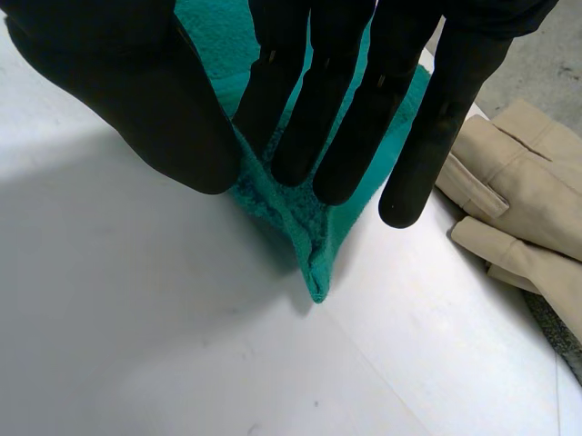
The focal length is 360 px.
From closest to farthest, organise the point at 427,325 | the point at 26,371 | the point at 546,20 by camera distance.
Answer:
the point at 26,371 → the point at 427,325 → the point at 546,20

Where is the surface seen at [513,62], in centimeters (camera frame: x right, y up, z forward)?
(32.4, 22.0, 50.9)

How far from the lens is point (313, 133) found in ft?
0.423

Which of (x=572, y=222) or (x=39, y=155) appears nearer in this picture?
(x=39, y=155)

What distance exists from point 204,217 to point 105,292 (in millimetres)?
39

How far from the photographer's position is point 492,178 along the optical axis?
0.210m

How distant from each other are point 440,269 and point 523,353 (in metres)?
0.071

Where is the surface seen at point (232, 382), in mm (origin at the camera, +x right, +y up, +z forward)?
(-16, -49, 104)

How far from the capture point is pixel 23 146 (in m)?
0.103

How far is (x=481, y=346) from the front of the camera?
18.6 centimetres

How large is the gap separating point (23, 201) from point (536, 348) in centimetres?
26.4

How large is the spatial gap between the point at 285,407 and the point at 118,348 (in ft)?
0.171

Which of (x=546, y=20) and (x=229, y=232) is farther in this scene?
(x=546, y=20)

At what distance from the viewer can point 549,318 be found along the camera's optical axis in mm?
220

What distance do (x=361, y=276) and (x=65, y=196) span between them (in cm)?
11.7

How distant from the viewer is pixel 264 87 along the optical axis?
126mm

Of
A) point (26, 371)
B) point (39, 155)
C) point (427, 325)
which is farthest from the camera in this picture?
point (427, 325)

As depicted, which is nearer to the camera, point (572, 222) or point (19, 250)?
point (19, 250)

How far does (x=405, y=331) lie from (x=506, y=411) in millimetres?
71

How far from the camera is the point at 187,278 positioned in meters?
0.111

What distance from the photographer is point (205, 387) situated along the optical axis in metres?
0.100

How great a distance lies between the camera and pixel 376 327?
148 millimetres

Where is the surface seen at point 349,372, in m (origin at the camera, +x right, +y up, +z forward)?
(0.022, -0.057, 0.129)
